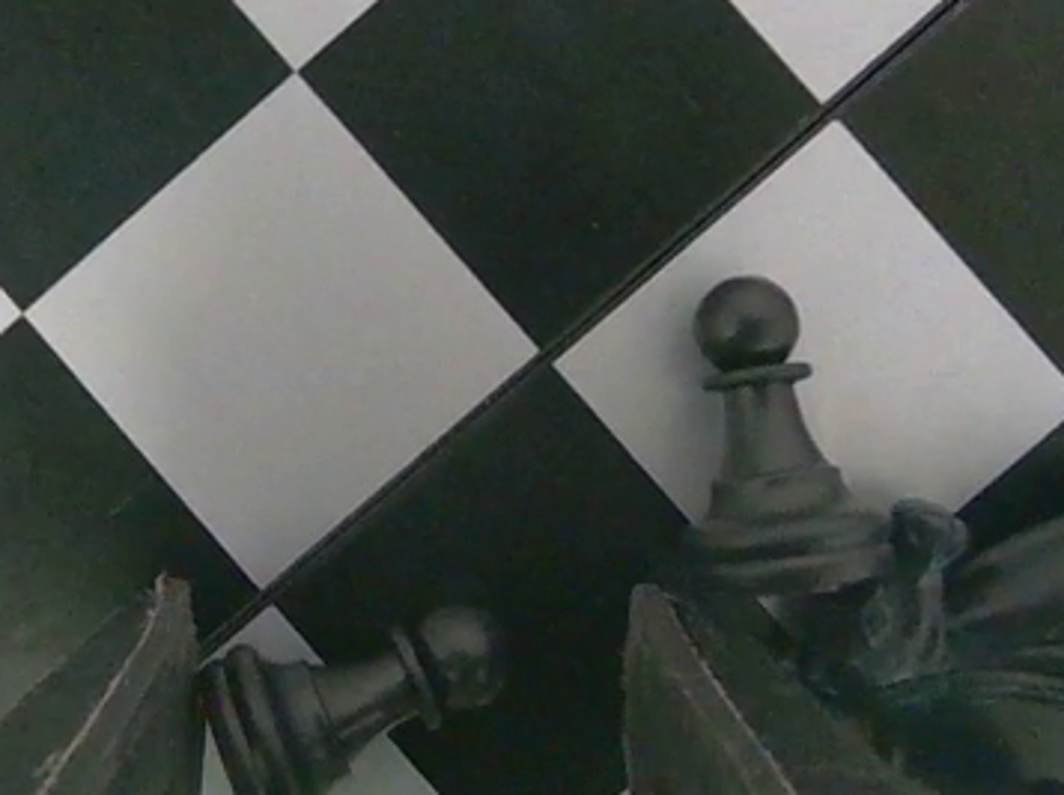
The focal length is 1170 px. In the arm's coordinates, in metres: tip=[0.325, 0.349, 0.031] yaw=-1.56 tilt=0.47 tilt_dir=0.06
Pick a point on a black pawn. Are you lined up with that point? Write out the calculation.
Black pawn: pixel (293, 725)
Where the gripper would land: (412, 649)
Error right in the image ≈ -0.010 m
Error up in the image ≈ -0.005 m
Image right, in the arm's axes = (cos(yaw), sin(yaw)) = (cos(-1.56), sin(-1.56)) = (0.011, -1.000)
Image up, in the arm's axes = (-sin(yaw), cos(yaw)) = (1.000, 0.011)
Move = error right * image right + error up * image up = -0.010 * (0.011, -1.000) + (-0.005) * (1.000, 0.011) = (-0.005, 0.010) m
New position = tip + move = (0.325, 0.349) + (-0.005, 0.010) = (0.320, 0.359) m
Distance to move = sqrt((-0.005)^2 + 0.010^2) = 0.011 m
Lined up (within 0.02 m)? 0.011 < 0.02, so yes
